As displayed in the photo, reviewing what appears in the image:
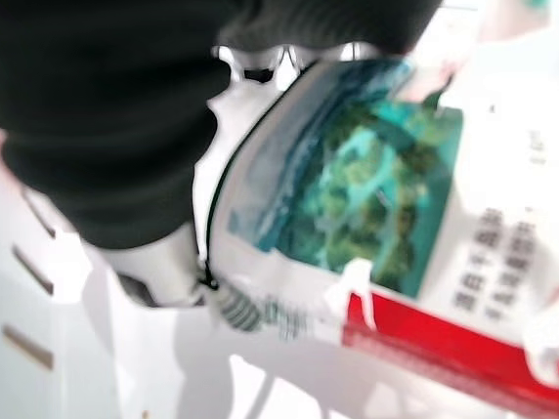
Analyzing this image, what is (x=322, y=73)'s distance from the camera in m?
0.092

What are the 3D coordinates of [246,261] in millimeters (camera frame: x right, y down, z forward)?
(-9, 15, 86)

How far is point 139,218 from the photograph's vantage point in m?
0.068

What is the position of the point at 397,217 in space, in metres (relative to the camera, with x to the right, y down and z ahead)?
(0.030, 0.002, 0.079)

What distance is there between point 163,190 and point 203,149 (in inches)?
0.48

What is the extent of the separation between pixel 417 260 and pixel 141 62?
7.2 cm

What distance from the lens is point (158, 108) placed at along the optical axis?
0.174 ft

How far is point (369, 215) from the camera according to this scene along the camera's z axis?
0.081 m

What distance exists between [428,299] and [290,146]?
0.053 m

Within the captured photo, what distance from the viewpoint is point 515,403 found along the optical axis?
7.2 centimetres

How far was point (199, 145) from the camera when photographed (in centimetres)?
6.5

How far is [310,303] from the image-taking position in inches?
3.01

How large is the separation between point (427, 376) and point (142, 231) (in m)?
0.077

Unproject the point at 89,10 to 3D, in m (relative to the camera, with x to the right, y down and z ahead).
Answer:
(-0.025, -0.026, 0.041)

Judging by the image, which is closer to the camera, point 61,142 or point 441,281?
point 61,142

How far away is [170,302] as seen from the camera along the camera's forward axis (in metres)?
0.088

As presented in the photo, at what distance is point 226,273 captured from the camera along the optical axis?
0.281 ft

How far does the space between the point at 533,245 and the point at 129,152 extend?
0.282 ft

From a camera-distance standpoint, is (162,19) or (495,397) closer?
(162,19)
